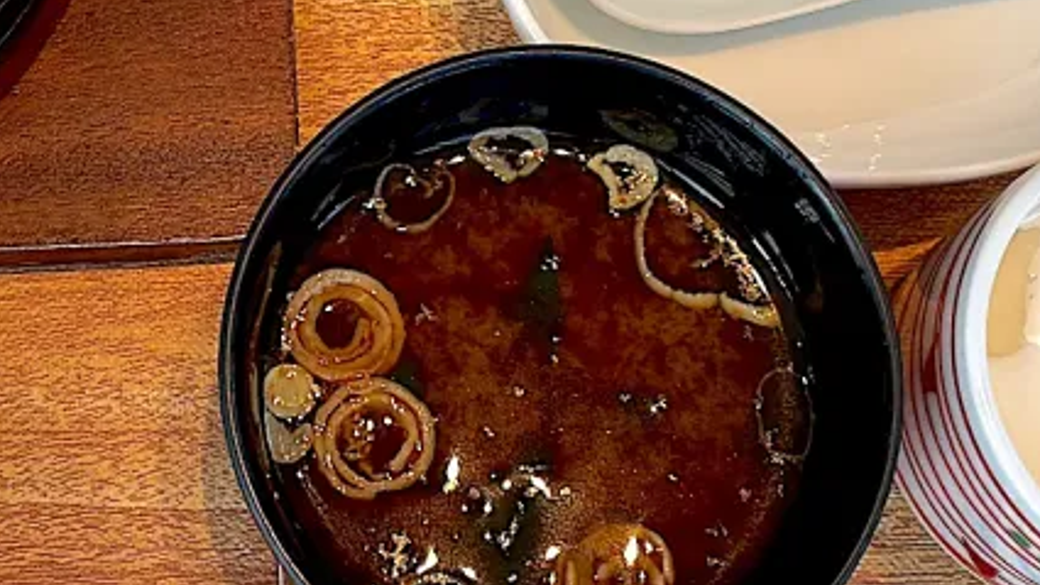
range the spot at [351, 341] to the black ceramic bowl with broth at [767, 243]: 7.1 centimeters.
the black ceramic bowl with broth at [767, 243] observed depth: 40.4 centimeters.
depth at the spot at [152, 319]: 42.7 centimeters.
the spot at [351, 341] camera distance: 40.5 centimeters.
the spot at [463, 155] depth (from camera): 41.0 centimeters.
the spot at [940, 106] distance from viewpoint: 43.7 centimeters.
